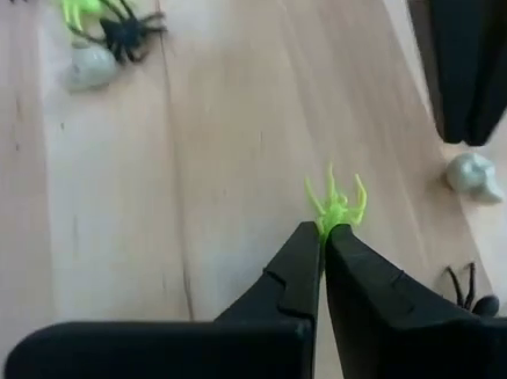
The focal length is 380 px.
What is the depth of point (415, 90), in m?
0.14
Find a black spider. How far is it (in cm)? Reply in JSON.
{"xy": [486, 306], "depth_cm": 11.5}
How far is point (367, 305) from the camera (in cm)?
6.8
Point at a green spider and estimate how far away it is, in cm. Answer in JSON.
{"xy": [337, 213], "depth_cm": 12.3}
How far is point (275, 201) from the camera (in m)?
0.12
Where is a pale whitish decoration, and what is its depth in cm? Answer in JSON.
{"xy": [471, 169], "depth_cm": 12.3}
